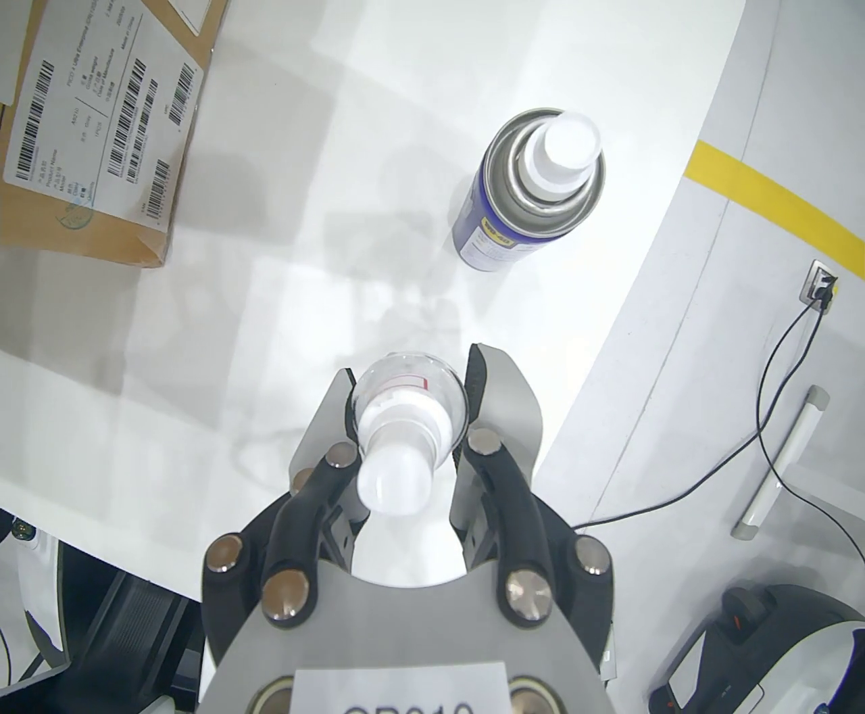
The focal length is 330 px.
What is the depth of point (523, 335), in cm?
22.4
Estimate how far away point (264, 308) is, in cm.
21.5
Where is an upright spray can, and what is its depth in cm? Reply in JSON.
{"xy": [530, 196], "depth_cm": 11.0}
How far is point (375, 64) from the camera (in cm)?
19.3
